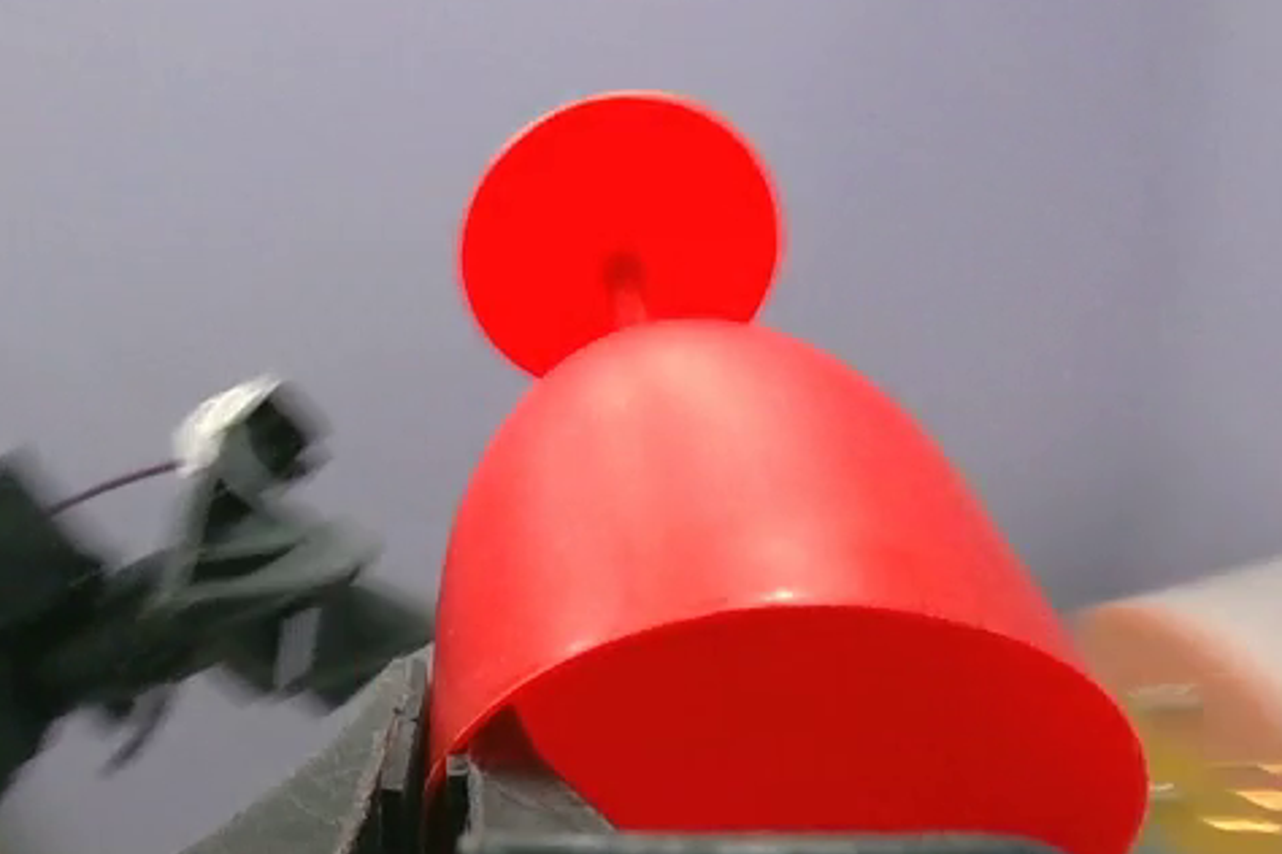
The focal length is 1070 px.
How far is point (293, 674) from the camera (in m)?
0.453
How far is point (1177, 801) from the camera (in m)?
0.665
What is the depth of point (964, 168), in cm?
77.1
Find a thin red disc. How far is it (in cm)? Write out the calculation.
Position in the image: (626, 201)
Opposite edges: (461, 264), (769, 183)
Apparent span = √((769 − 461)² + (264 − 183)²) = 318 px
Actual span ≈ 7.0 cm
Distance from the camera = focal length × actual span / apparent span = 1070 × 7.0 / 318 = 23.6 cm
